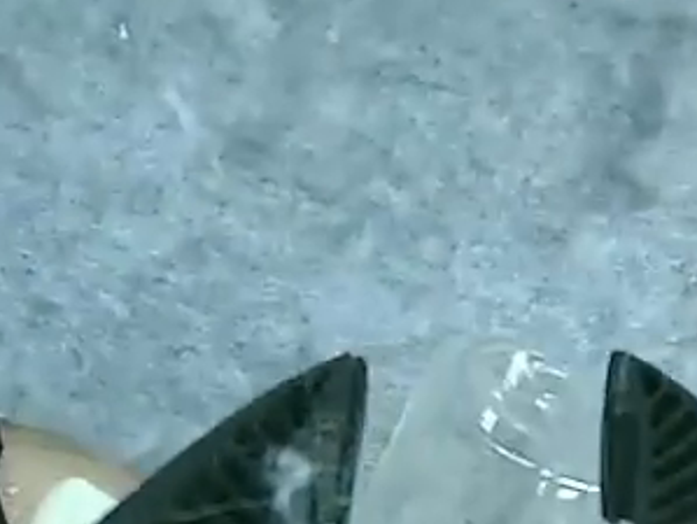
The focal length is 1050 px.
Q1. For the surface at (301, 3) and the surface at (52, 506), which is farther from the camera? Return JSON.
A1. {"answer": "surface at (52, 506)"}

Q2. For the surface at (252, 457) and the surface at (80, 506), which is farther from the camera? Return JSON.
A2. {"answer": "surface at (80, 506)"}

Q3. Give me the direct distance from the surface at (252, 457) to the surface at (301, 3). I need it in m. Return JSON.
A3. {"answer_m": 0.083}

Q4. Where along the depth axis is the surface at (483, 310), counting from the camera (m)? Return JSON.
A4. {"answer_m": 0.184}

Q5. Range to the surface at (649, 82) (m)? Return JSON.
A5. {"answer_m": 0.166}

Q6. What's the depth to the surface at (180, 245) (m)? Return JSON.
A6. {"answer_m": 0.183}

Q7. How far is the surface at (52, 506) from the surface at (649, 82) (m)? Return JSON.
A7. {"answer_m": 0.128}

